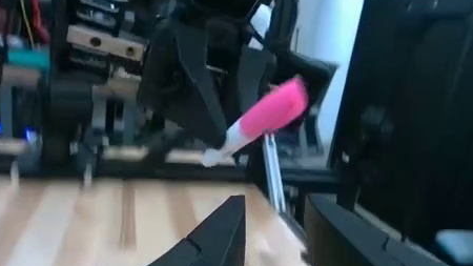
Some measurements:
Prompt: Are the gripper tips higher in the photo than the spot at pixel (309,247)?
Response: Yes.

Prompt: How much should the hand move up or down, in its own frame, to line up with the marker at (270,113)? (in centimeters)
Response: The gripper should go 2.1 centimeters up.

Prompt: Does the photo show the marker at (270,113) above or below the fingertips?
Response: In the photo, the marker at (270,113) is above the fingertips.

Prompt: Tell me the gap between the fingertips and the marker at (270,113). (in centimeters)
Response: The marker at (270,113) is 5.3 centimeters away.

